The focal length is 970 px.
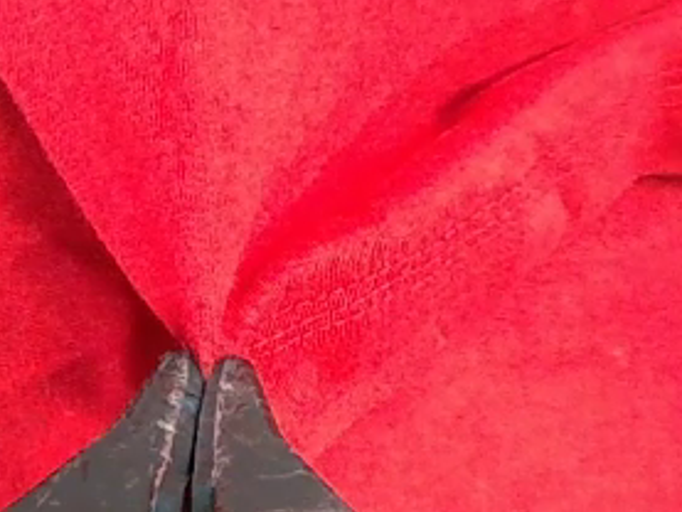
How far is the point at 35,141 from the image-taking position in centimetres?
16.3

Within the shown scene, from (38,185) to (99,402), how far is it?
41 millimetres

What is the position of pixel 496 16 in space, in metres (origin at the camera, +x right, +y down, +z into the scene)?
(0.030, -0.047, 0.192)

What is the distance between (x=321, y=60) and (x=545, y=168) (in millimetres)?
48

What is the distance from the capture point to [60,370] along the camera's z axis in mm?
170

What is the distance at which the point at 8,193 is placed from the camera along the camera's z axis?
16.4 cm

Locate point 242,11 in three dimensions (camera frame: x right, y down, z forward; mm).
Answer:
(-17, -42, 166)

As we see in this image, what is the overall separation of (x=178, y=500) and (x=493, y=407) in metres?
0.124

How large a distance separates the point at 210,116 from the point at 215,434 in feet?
0.235

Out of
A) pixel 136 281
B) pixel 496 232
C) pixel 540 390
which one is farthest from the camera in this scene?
pixel 540 390

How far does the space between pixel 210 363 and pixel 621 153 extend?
9.7 centimetres

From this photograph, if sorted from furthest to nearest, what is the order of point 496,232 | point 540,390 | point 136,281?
1. point 540,390
2. point 496,232
3. point 136,281

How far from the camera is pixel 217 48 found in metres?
0.164

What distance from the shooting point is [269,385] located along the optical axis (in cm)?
16.6

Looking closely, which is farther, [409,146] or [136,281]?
[409,146]

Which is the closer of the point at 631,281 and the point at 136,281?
the point at 136,281

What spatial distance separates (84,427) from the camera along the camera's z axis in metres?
0.174

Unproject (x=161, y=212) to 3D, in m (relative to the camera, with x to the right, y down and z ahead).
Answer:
(-0.030, -0.007, 0.158)

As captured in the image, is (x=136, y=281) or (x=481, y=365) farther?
(x=481, y=365)

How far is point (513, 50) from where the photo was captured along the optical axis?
0.195m

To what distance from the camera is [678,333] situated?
0.220 metres

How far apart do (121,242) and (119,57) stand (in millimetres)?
30

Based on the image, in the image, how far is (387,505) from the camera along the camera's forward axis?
19.7 centimetres
